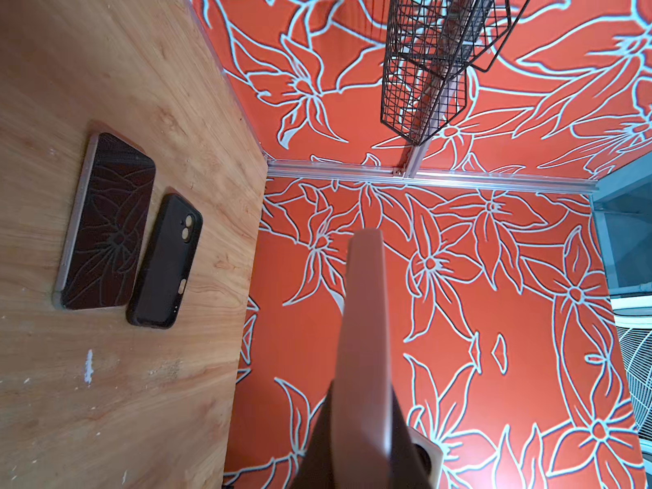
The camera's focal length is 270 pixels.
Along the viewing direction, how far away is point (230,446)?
66.9 centimetres
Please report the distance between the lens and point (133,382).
33.2 centimetres
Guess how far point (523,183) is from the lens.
73.2 centimetres
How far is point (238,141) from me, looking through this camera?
55.3 centimetres
